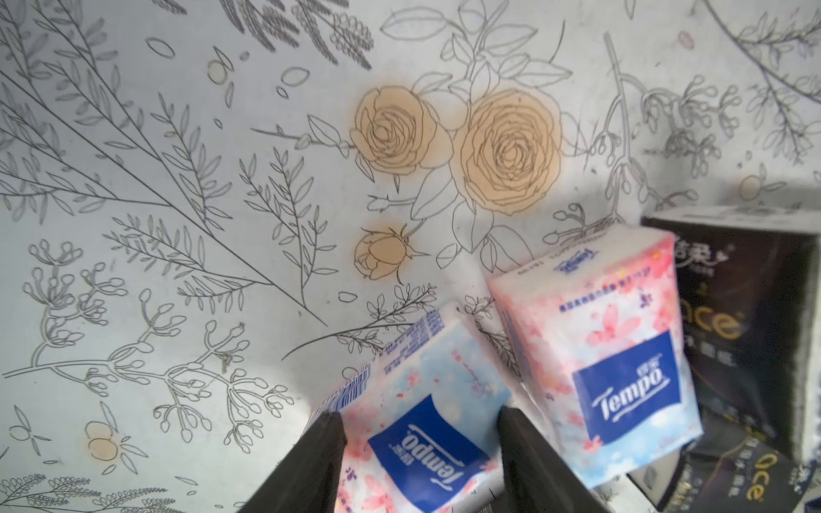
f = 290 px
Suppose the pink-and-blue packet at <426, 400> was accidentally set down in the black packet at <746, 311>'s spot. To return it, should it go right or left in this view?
Left
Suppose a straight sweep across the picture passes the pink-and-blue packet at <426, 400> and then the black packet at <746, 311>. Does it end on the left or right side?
Right
